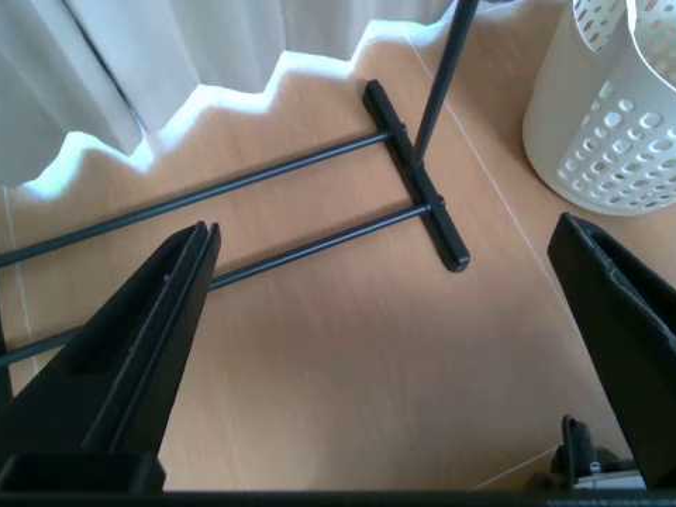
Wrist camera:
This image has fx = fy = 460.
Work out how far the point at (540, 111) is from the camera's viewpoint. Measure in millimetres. Estimated at 791 mm.
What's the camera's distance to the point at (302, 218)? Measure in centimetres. That's 83.5 cm.
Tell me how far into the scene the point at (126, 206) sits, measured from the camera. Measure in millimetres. Looks like 841 mm.
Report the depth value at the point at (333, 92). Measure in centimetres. The point at (333, 92) sits about 94.0 cm away.
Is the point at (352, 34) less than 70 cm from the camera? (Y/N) N.
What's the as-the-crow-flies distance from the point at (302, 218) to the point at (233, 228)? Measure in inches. I'd say 4.9 in.
